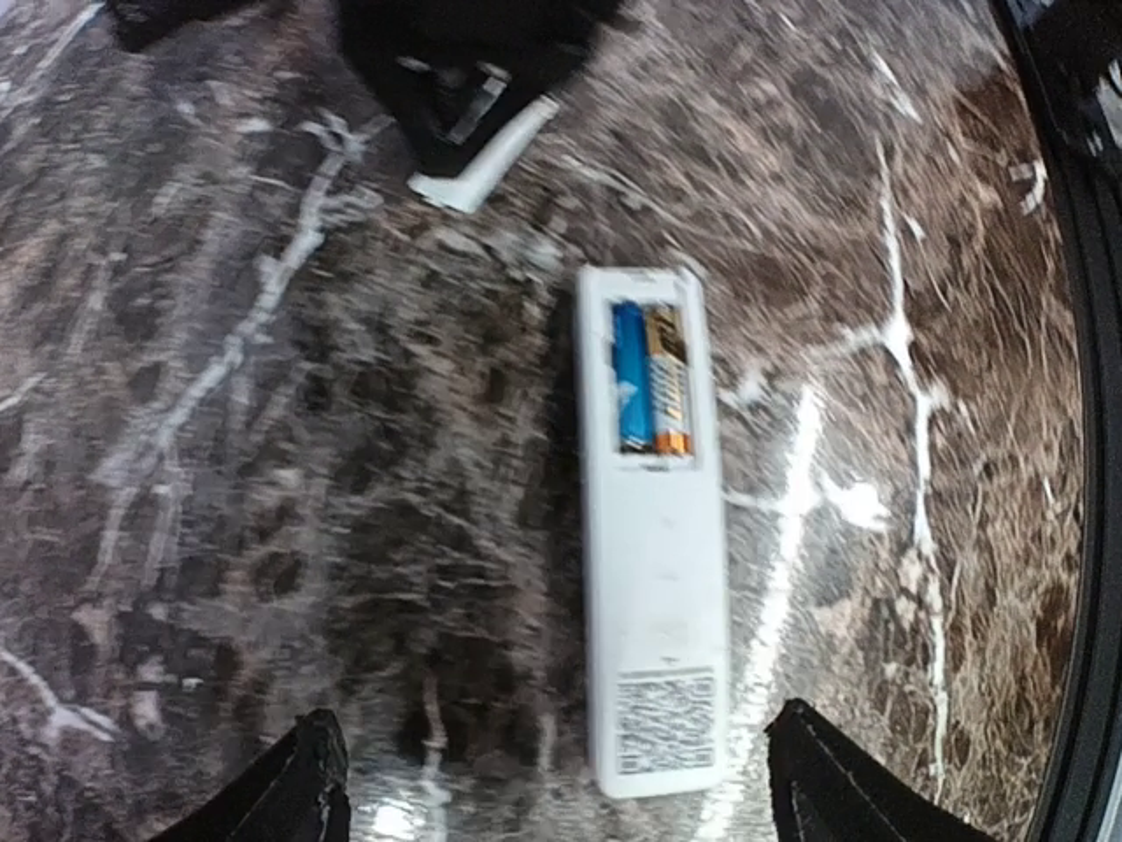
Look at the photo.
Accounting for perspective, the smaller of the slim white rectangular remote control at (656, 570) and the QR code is the QR code.
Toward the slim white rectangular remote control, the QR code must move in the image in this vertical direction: up.
